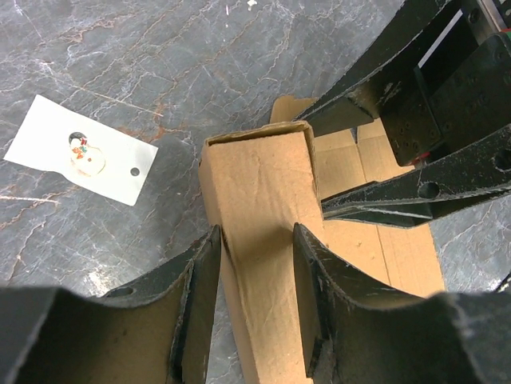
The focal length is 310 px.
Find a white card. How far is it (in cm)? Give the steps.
Pixel: (98, 158)
Edge pixels: (69, 180), (95, 121)
Size in the image = √((95 - 69)² + (180 - 121)²) = 64 px
Actual size ≈ 4.2 cm
Distance = focal length × actual size / size in the image = 310 × 4.2 / 64 = 20.3 cm
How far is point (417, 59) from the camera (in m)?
0.161
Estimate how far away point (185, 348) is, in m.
0.079
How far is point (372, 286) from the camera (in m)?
0.078
